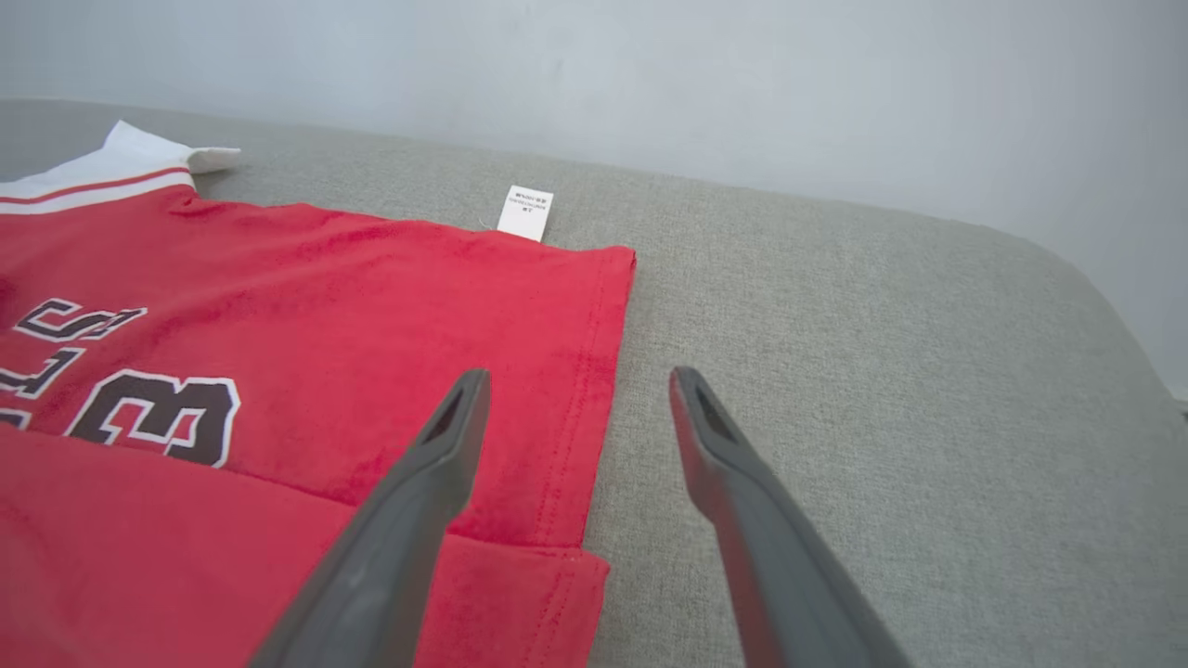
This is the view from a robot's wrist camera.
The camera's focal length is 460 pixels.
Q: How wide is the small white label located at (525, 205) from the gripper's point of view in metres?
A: 0.025
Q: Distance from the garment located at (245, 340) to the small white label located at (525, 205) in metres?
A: 0.151
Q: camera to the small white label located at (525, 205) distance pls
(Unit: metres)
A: 0.260
